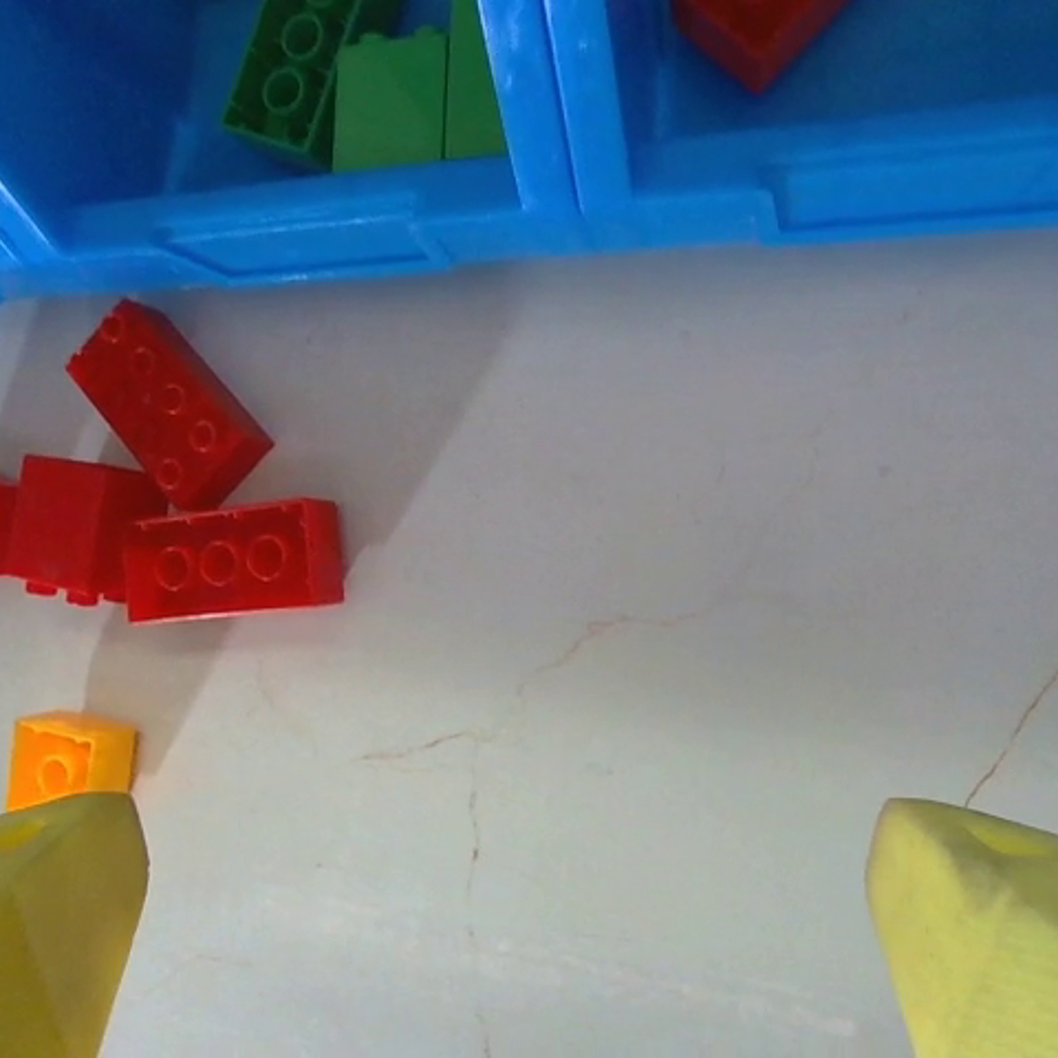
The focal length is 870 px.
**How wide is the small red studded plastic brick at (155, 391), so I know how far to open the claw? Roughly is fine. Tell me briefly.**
About 0.04 m.

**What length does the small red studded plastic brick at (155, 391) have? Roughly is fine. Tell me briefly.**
Somewhere around 0.06 m.

